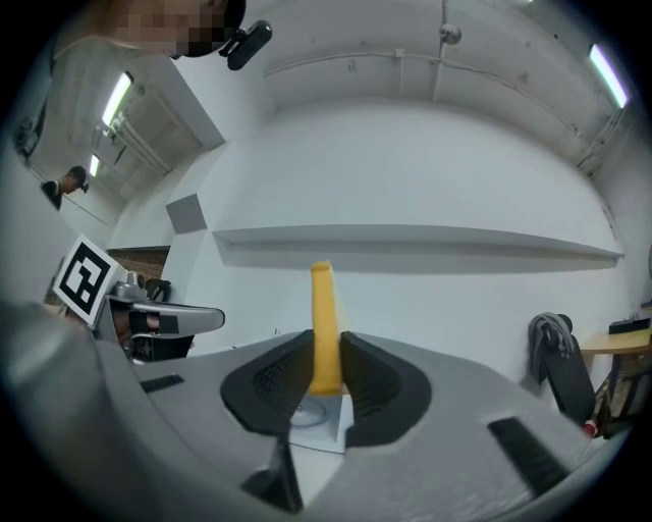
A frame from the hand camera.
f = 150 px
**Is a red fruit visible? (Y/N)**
N

**Where in the image do you see a white wall, and how far from the camera (in centimeters)?**
(429, 172), 62.2 cm

